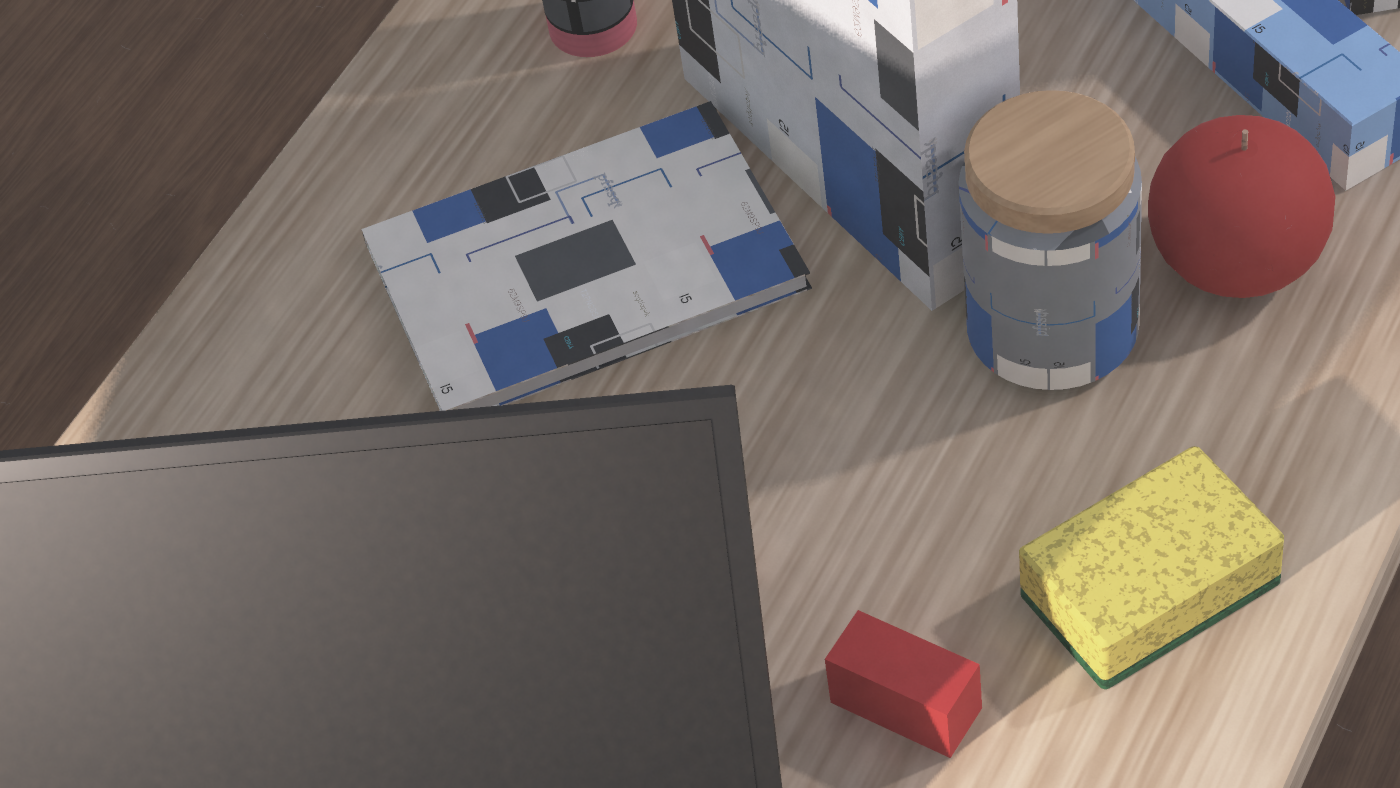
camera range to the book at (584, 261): 1288 millimeters
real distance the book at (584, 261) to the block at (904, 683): 279 millimeters
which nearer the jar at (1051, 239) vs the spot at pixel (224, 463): The spot at pixel (224, 463)
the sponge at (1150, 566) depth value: 1129 millimeters
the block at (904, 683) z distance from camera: 1109 millimeters
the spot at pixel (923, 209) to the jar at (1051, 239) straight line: 78 millimeters
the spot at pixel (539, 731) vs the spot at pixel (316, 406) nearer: The spot at pixel (539, 731)
